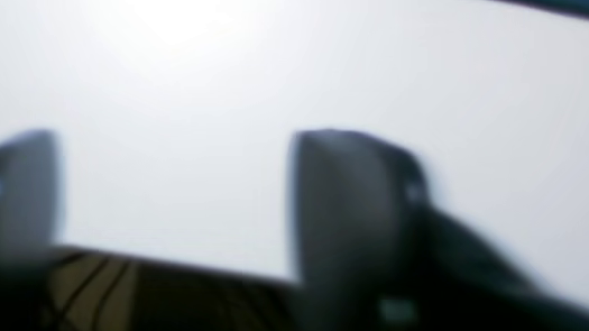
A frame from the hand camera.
> Let me check the distance from the point at 17,0 to the point at 127,220. In centimeters, please. Round it.
8 centimetres
> Give the 3D distance separating the point at 493,119 and the point at 232,254. In centimeters, please. Round it.
9 centimetres
> Compute the norm of the vector from the point at 66,109 to the point at 252,80. In centimeters, please. Round it.
6 centimetres
